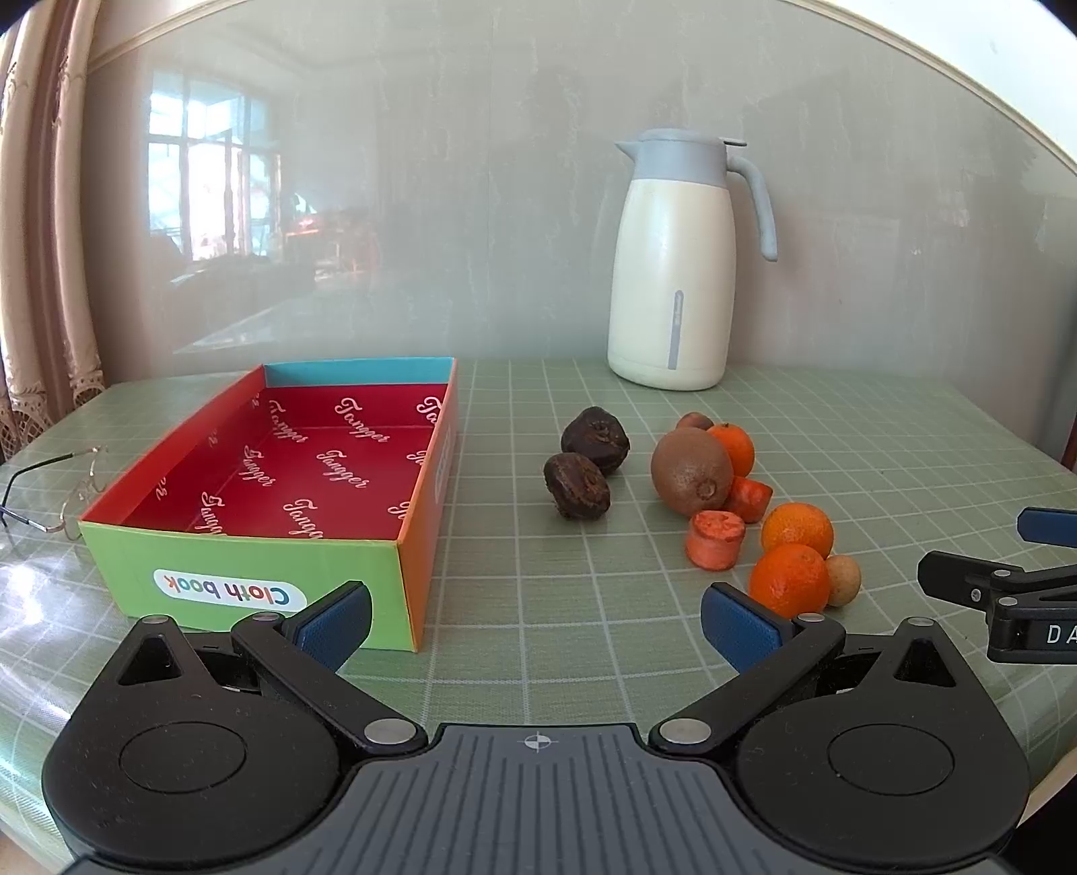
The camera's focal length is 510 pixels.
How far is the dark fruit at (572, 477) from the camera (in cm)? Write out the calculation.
Actual size ≈ 4.0 cm
Endpoints: (561, 453), (593, 519)
Size in the image = √((593 − 561)² + (519 − 453)²) = 73 px
Distance from the camera = focal length × actual size ÷ size in the image = 510 × 4.0 ÷ 73 = 27.9 cm
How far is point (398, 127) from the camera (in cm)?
46.5
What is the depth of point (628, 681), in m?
0.183
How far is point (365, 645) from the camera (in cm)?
18.9
